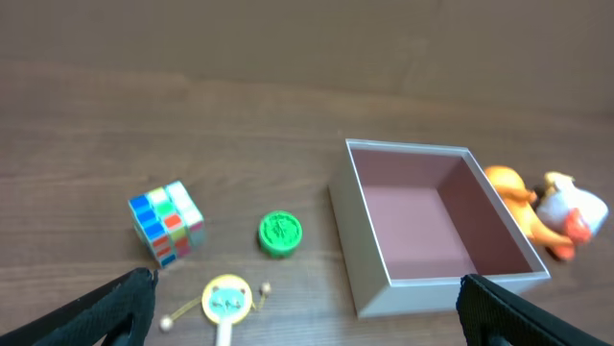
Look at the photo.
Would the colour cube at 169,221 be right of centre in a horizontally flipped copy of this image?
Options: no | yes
yes

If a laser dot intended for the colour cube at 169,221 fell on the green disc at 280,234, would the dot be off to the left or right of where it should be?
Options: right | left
right

